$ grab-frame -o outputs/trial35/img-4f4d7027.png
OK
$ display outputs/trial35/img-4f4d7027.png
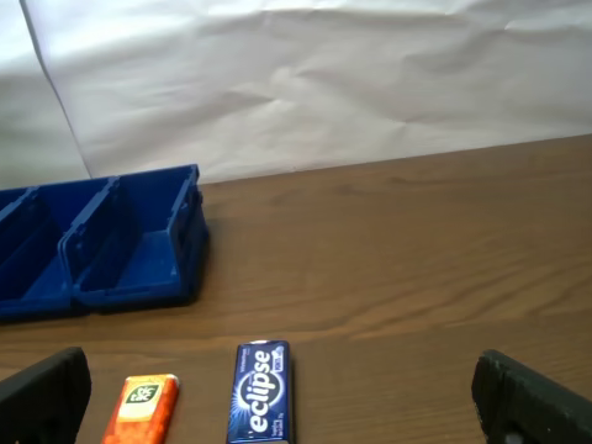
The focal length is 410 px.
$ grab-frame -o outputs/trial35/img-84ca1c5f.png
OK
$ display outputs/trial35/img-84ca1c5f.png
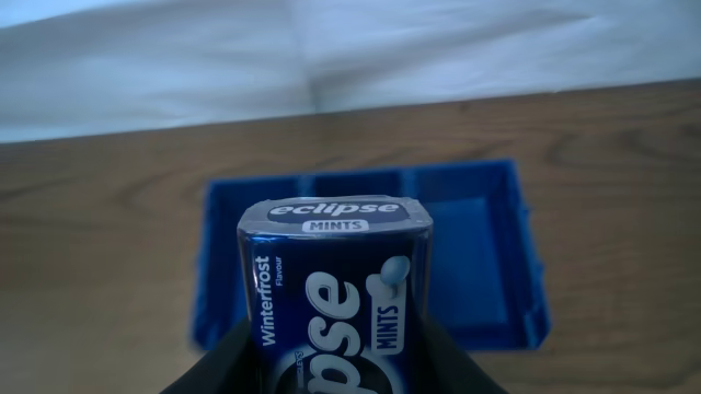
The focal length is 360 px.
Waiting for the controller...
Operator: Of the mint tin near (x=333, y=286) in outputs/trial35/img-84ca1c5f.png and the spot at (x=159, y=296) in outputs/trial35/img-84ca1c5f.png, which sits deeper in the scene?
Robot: I think the spot at (x=159, y=296) in outputs/trial35/img-84ca1c5f.png.
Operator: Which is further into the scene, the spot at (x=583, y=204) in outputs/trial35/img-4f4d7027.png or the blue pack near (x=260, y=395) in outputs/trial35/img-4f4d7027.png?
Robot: That would be the spot at (x=583, y=204) in outputs/trial35/img-4f4d7027.png.
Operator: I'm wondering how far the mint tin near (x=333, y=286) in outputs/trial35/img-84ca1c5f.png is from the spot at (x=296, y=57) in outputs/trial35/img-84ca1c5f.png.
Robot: Estimated: 357 millimeters.
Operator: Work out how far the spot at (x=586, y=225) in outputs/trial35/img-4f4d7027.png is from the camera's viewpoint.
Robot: It's 427 millimeters away.
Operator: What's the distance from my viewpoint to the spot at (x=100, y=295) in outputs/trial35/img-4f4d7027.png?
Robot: About 356 millimeters from the camera.
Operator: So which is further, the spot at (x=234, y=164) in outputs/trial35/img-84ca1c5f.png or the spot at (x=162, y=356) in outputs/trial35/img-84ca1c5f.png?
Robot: The spot at (x=234, y=164) in outputs/trial35/img-84ca1c5f.png, it's more distant.
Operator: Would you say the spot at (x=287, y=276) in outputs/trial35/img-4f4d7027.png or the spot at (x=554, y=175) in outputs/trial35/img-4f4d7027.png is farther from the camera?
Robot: The spot at (x=554, y=175) in outputs/trial35/img-4f4d7027.png, by depth.
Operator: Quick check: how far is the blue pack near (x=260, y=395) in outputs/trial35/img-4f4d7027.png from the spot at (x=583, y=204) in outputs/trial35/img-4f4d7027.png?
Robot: 425 millimeters
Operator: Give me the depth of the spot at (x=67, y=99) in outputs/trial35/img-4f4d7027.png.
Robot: Looks like 546 millimeters.
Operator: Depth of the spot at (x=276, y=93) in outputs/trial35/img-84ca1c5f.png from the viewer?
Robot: About 431 millimeters from the camera.
